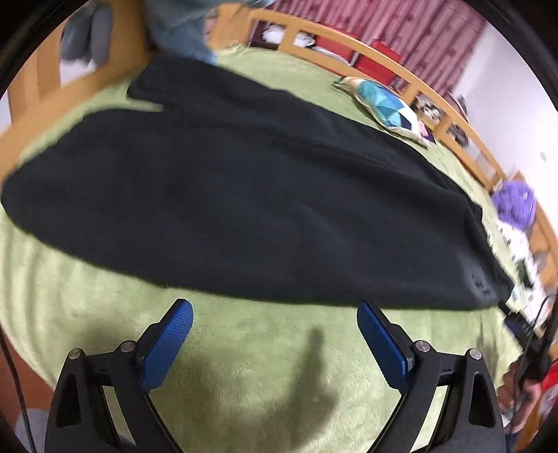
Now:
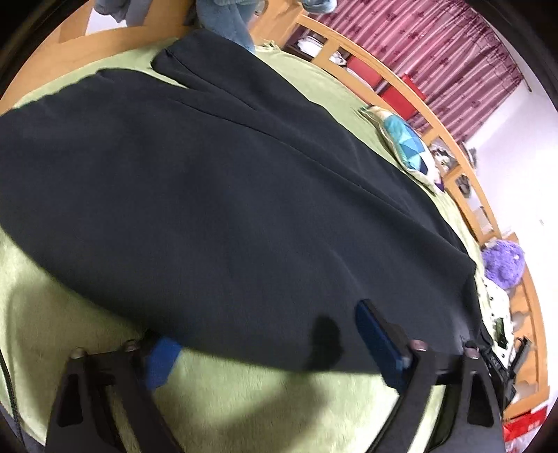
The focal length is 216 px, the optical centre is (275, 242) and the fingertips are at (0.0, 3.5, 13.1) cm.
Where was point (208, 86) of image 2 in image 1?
[182, 104]
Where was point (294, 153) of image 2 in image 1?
[269, 141]
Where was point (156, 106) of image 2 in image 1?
[140, 134]
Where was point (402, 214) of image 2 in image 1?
[384, 170]
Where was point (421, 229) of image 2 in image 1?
[407, 179]
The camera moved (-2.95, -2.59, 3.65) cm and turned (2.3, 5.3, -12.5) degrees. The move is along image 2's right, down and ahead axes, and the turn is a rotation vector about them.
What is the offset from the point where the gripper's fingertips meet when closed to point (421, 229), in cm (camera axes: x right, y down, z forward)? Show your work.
Same point in image 1: (407, 179)
Lens distortion: too large to triangulate
Estimated depth: about 24.9 cm
Right of the camera: about 20.4 cm
Down from the camera: about -1.9 cm
From the fingertips = (right, down, depth) - fingertips = (20.4, -1.9, 24.9) - (0.0, 3.5, 13.1) = (20.4, -5.4, 11.8) cm
Between the fingers? no
